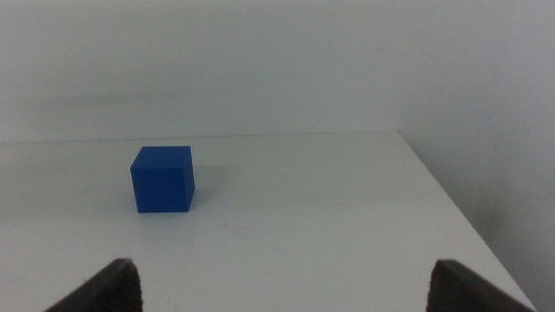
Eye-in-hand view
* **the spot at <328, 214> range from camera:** 463mm
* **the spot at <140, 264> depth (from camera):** 393mm
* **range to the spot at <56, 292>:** 360mm
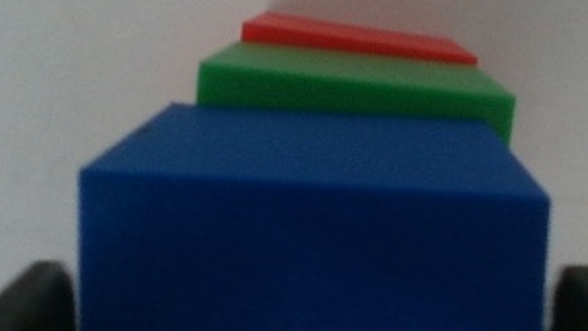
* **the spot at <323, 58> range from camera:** 185mm
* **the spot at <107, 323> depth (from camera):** 107mm
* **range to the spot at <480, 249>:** 107mm
